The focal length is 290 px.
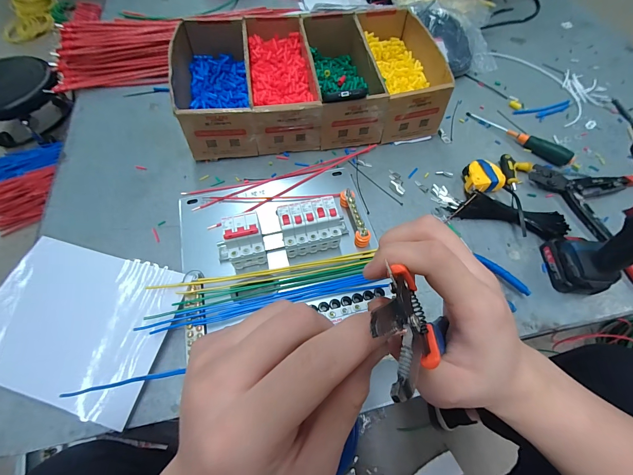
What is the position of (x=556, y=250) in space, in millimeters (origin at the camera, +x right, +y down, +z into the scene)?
(399, 21, 490)

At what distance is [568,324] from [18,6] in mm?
2975

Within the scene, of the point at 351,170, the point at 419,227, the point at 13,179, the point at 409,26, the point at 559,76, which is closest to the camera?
the point at 419,227

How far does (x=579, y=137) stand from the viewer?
2.224ft

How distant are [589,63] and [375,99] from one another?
2.439 ft

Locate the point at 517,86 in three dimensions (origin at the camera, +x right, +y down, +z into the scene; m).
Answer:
(0.522, -0.394, 0.767)

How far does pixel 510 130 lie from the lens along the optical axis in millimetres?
663

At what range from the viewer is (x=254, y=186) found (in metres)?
0.571

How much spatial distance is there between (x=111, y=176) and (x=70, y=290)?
0.250 metres

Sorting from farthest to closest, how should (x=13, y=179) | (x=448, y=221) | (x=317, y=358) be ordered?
(x=13, y=179) → (x=448, y=221) → (x=317, y=358)

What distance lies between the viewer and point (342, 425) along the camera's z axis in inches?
5.34

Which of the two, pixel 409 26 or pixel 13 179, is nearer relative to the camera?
pixel 409 26

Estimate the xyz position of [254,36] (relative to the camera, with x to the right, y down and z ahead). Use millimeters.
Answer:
(-143, -460, 675)

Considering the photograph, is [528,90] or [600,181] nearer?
[600,181]

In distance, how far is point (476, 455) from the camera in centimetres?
70.0

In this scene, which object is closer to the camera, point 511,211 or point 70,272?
point 511,211

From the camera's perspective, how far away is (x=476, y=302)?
0.163 meters

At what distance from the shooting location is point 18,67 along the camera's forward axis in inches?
48.63

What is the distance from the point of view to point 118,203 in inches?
21.76

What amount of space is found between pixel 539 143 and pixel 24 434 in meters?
0.983

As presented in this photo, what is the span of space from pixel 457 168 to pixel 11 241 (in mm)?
1417

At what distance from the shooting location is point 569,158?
0.618 m

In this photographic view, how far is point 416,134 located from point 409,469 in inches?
31.30
